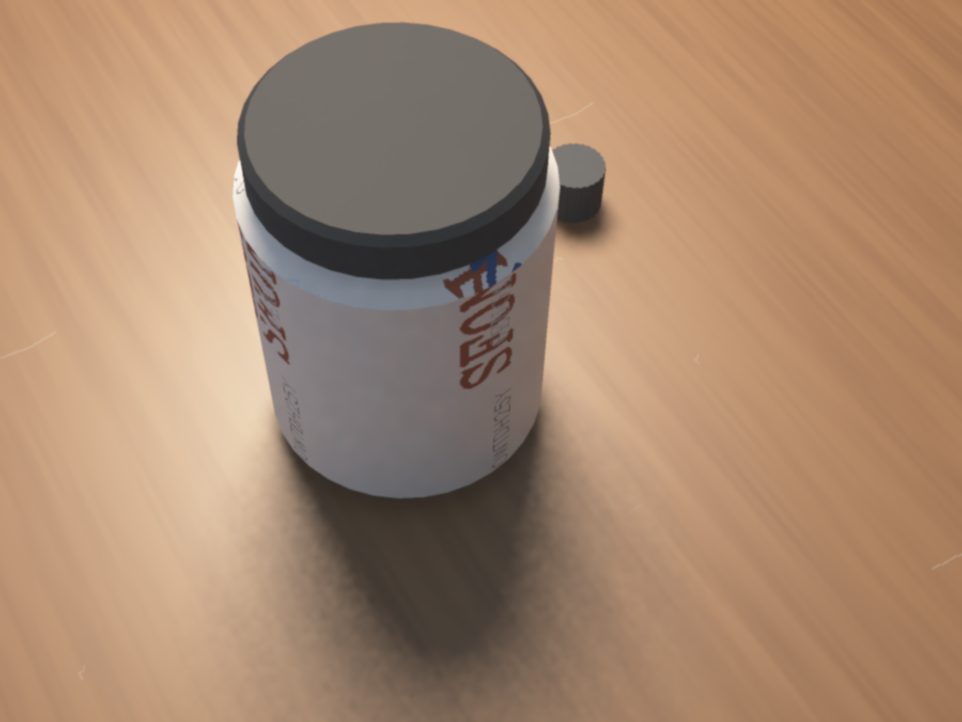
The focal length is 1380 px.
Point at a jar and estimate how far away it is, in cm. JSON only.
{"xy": [399, 253], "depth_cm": 30.0}
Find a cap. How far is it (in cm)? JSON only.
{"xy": [579, 181], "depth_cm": 43.5}
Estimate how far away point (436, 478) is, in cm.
37.4
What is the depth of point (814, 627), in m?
0.36
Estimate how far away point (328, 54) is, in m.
0.33
